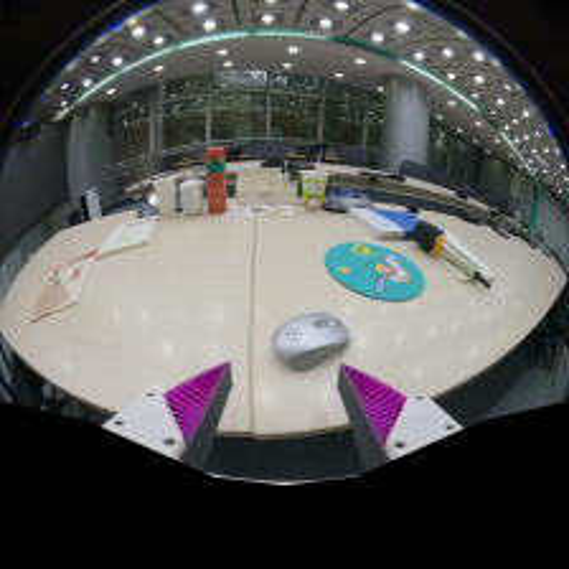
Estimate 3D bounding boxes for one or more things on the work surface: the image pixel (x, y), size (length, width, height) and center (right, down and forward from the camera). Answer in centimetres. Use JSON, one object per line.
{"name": "silver computer mouse", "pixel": [303, 341], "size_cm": [8.7, 5.6, 3.2], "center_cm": [3.2, 6.9, 25.9]}

